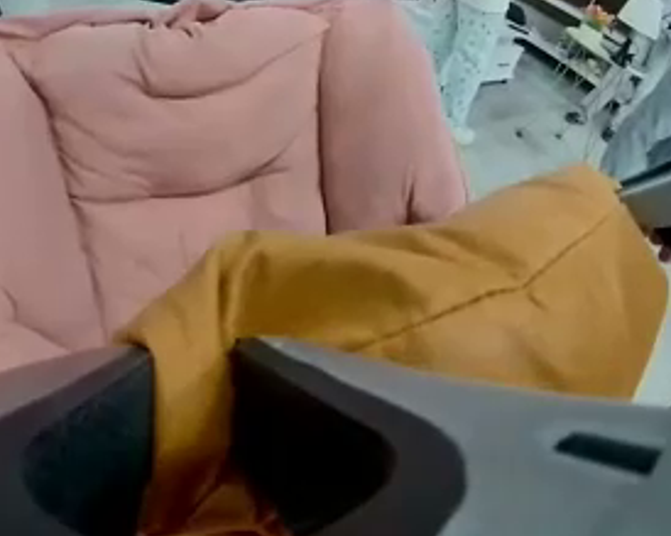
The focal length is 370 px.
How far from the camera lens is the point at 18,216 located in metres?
0.270

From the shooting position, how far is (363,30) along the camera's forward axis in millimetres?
450

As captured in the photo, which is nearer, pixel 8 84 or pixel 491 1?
pixel 8 84

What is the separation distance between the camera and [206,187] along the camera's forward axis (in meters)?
0.445

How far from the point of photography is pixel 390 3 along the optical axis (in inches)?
18.34

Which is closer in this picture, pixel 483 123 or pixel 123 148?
pixel 123 148

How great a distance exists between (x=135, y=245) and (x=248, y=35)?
0.977 feet

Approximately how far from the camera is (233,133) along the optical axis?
1.354ft

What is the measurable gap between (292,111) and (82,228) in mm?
308

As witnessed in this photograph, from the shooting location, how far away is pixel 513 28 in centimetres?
241.3

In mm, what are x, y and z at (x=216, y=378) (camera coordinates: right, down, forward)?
(-32, 33, 105)

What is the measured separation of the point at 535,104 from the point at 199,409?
3.206 meters

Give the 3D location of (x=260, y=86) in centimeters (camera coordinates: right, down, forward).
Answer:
(-8.0, -21.5, 40.3)

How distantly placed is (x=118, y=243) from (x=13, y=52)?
0.853ft

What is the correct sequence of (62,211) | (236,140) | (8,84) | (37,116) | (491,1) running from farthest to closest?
(491,1) → (236,140) → (62,211) → (37,116) → (8,84)

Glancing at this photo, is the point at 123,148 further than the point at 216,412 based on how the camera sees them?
Yes

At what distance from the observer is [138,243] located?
41.6 cm

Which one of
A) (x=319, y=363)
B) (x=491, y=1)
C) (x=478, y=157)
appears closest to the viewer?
(x=319, y=363)

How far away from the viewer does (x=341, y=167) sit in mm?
513

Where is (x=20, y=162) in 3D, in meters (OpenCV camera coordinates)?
(-0.306, -0.091, 0.267)

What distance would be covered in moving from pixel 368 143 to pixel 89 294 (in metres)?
0.408

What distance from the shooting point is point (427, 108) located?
1.593 ft

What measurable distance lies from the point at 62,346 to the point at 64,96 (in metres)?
0.280
